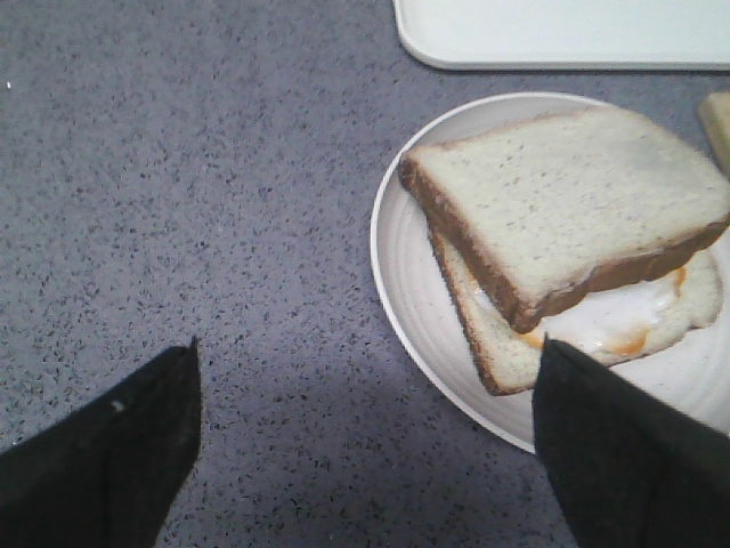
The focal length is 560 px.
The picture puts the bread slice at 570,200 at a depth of 264 millimeters.
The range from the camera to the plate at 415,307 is 271 millimeters.
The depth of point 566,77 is 358 millimeters.
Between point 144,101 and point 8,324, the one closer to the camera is point 8,324.
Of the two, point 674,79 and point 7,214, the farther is point 674,79.
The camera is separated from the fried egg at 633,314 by 260 millimeters.
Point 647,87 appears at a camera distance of 359 millimeters.
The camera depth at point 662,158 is 286 millimeters.
